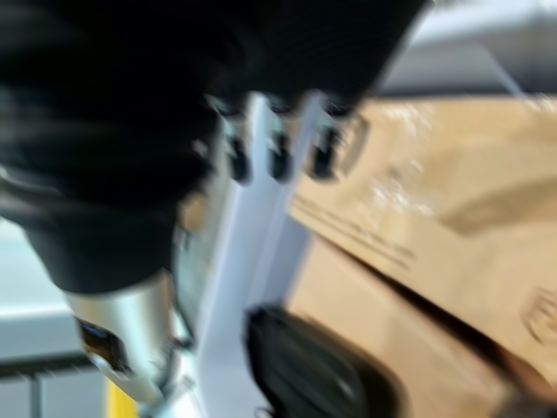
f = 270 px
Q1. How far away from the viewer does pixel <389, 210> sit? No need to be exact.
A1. about 26 cm

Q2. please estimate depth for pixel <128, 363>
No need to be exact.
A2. about 8 cm

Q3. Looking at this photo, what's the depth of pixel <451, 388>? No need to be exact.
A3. about 22 cm

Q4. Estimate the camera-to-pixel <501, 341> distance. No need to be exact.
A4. about 18 cm

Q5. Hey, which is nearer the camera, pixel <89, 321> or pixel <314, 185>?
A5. pixel <89, 321>

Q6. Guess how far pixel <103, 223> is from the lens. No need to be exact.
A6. about 5 cm

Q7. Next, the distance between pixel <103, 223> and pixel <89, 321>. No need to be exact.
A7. about 4 cm

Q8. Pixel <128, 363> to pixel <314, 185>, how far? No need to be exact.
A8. about 30 cm

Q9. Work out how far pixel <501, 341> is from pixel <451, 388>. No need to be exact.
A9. about 7 cm

